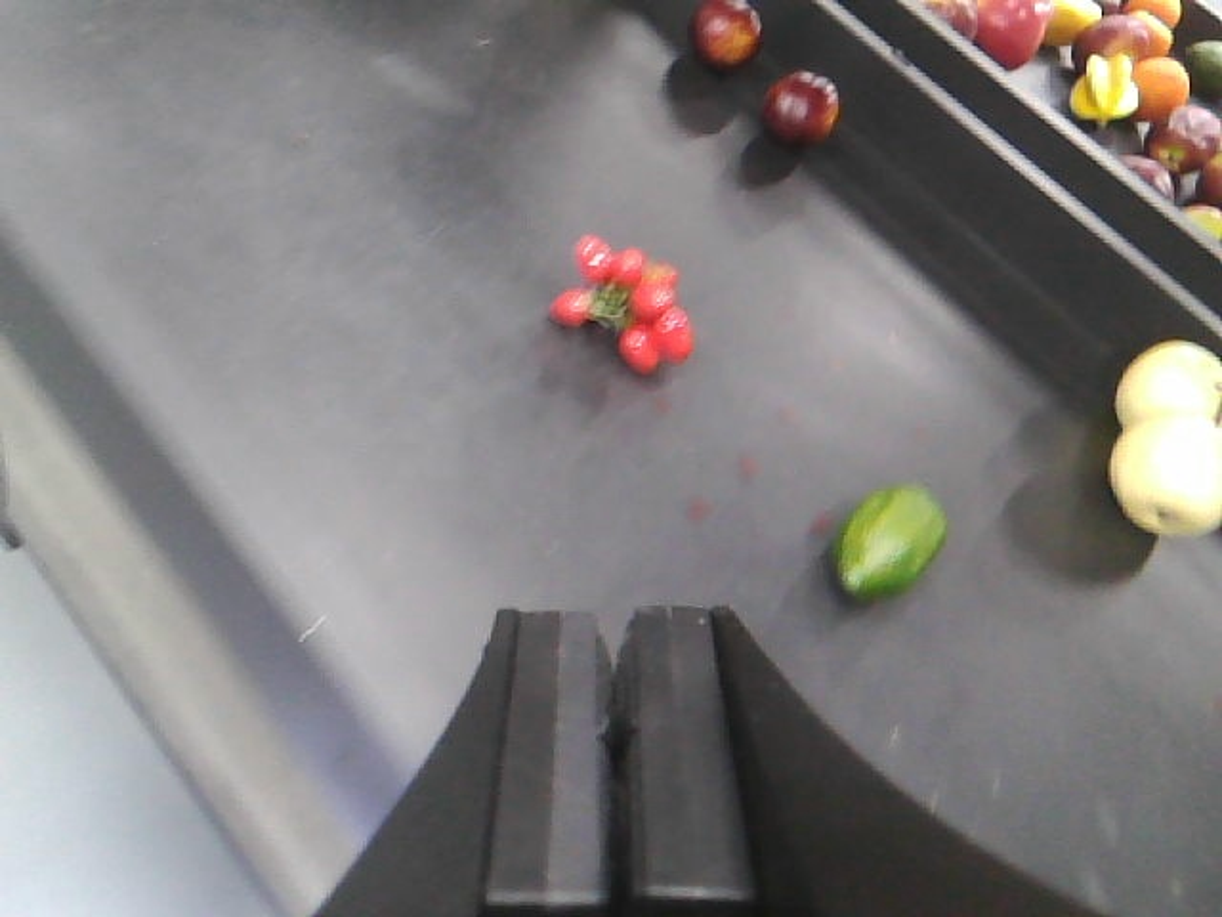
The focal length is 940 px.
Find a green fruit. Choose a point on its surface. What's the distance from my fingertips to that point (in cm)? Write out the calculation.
Where the fingertips would meet: at (611, 659), depth ≈ 12.0 cm
Green fruit: at (892, 535), depth ≈ 52.0 cm
Ahead = object depth − fingertip depth = 52.0 − 12.0 = 40.0 cm
Right of the fingertips ≈ 15.6 cm
Down from the fingertips ≈ 3.2 cm
Total distance = √(ahead² + right² + down²) = √(40.0² + 15.6² + 3.2²) = 43.1 cm
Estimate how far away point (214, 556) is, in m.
0.413
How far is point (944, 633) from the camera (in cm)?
55.3
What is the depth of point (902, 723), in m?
0.501
